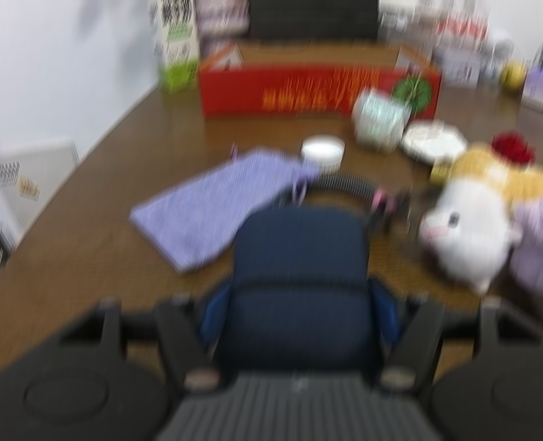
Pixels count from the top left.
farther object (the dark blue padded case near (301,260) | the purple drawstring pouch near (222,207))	the purple drawstring pouch
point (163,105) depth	50.9 cm
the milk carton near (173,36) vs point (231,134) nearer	point (231,134)
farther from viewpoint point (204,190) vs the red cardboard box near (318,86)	the red cardboard box near (318,86)
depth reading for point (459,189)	19.0 cm
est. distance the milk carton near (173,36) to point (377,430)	64.0 cm
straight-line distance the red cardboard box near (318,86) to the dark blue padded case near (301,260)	31.7 cm
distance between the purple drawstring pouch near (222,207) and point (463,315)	20.0 cm
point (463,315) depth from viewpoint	8.7 cm
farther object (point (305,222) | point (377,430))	point (305,222)
